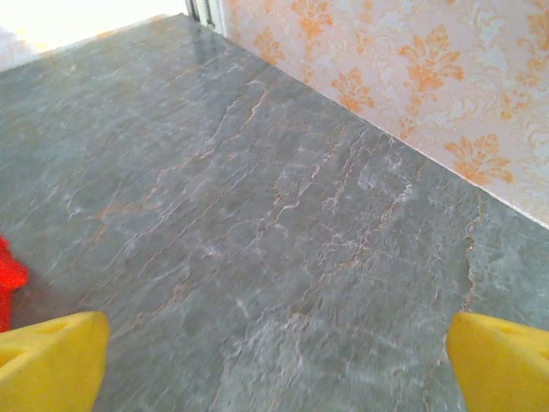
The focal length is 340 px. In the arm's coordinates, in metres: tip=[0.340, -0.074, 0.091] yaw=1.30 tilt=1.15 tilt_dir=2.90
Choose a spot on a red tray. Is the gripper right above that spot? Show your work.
Red tray: pixel (9, 283)
Going straight down, the gripper lands at: (290, 389)
Offset right in the image ≈ -0.152 m
Offset up in the image ≈ 0.050 m
Image right, in the arm's axes = (cos(yaw), sin(yaw)) = (cos(1.30), sin(1.30)) = (0.267, 0.964)
Image up, in the arm's axes = (-sin(yaw), cos(yaw)) = (-0.964, 0.267)
Move = offset right · image right + offset up · image up = -0.152 · (0.267, 0.964) + 0.050 · (-0.964, 0.267) = (-0.089, -0.133) m
Goal = tip + move = (0.340, -0.074) + (-0.089, -0.133) = (0.251, -0.207) m
Length of the move = √((-0.089)² + (-0.133)²) = 0.160 m
Lined up (within 0.02 m)? 0.160 ≥ 0.02, so no
